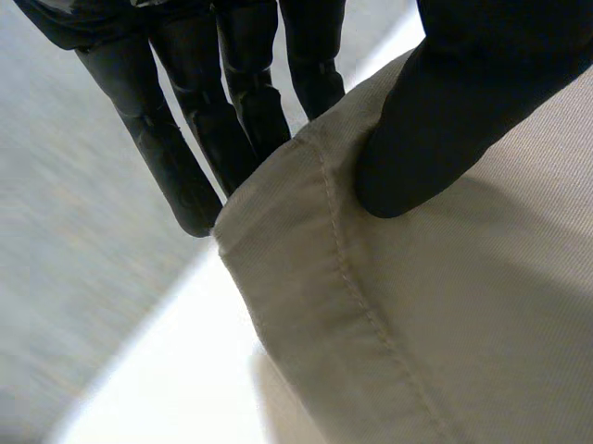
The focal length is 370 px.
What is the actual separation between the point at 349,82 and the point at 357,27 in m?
0.212

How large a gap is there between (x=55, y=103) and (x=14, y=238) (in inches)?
7.15

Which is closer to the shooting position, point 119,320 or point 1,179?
point 1,179

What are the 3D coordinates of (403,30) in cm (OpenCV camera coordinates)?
(15.9, -29.2, 54.1)

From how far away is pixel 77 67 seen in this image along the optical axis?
0.472 m

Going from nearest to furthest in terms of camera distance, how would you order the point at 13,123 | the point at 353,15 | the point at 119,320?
1. the point at 13,123
2. the point at 119,320
3. the point at 353,15

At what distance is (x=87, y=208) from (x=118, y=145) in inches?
3.82

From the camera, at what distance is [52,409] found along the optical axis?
50.6cm

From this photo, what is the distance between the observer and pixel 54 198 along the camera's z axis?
0.477 meters

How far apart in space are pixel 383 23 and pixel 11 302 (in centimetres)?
73.5

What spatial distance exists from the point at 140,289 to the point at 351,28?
0.587 meters

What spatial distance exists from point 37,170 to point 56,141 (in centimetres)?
4.5

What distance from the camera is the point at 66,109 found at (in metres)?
0.471

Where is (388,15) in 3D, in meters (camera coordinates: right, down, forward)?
(0.172, -0.398, 0.682)

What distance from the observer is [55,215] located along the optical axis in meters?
0.481

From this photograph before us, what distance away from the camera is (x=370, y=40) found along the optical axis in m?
0.640

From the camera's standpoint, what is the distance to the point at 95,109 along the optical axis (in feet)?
1.603

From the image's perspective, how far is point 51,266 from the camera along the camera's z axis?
0.486 m

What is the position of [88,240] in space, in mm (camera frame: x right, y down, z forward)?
(-291, 21, 504)

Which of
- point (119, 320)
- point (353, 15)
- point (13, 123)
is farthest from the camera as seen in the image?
point (353, 15)

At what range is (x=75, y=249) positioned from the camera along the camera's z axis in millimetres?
498

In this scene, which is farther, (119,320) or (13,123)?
(119,320)

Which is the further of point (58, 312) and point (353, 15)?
point (353, 15)
